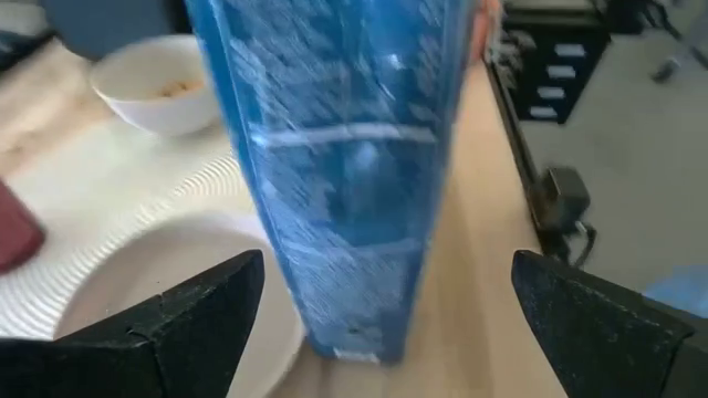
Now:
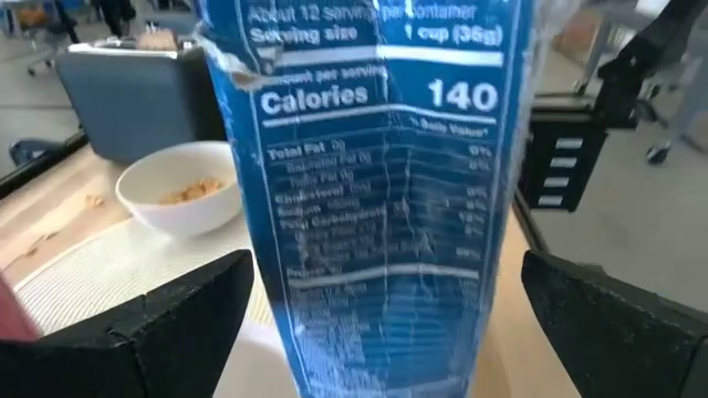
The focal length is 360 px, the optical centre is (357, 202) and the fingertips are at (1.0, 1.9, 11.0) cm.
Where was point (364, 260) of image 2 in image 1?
[325, 118]
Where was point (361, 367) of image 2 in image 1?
[327, 226]
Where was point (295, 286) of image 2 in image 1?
[260, 143]
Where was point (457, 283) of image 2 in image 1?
[415, 145]
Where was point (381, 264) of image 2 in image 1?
[340, 123]
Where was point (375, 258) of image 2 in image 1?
[335, 116]
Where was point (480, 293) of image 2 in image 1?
[435, 153]
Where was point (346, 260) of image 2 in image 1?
[307, 116]
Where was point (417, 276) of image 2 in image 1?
[376, 137]
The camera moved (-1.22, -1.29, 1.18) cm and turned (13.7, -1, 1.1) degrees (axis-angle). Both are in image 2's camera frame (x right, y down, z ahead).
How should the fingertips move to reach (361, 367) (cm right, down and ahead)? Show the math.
Match in image 1: (327, 226)
Lens distortion: small
Corrected for the turn = (327, 226) rotated by (-13.7, 1, -1.1) degrees = (333, 316)
Shift in y = 316 - 367 = -51 px
Pixels from centre = 316 - 202 = 114 px
Depth = (focal length * move down - pixels from centre * move ahead) / shift = (360 * (-1.29) - 114 * 1.18) / (-51) = (-464.4 - 134.52) / (-51) = -598.92 / (-51) = 11.7 cm
Right of the camera = (x - centre x) * depth / focal length = (361 - 357) * 11.7 / 360 = 0.1 cm
Down from the camera = (y - centre y) * depth / focal length = (367 - 202) * 11.7 / 360 = 5.4 cm
From the fingertips = (right, down, depth) - fingertips = (0.1, 5.4, 11.7) - (1.0, 1.9, 11.0) = (-0.9, 3.5, 0.7) cm
Between the fingers? no
